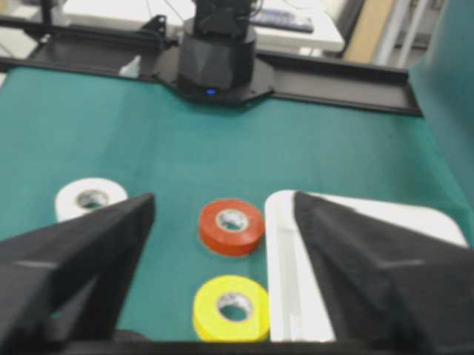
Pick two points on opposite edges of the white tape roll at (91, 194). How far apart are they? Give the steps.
Real size: about 7.2 cm
Edges: (55, 207), (117, 184)
Apparent size = sqrt((117 - 55)^2 + (207 - 184)^2) = 66 px
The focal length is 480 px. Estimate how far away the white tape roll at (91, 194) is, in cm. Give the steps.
Distance from the camera = focal length * real size / apparent size = 480 * 7.2 / 66 = 52.4 cm
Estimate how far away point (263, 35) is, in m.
1.098
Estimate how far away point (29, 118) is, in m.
0.646
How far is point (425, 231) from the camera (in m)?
0.550
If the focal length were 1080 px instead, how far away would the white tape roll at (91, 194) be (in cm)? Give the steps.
Distance from the camera = focal length * real size / apparent size = 1080 * 7.2 / 66 = 117.8 cm
